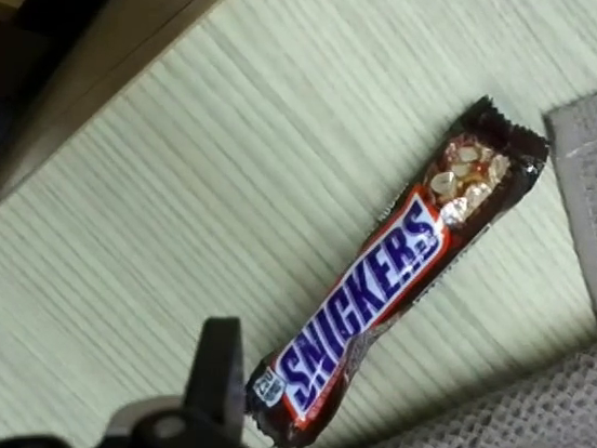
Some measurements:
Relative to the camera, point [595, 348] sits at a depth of 276 mm.
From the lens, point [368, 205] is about 278 mm away.
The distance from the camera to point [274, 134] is 274 mm.
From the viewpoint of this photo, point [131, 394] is 289 mm away.
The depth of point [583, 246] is 280 mm.
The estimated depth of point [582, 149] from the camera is 272 mm.
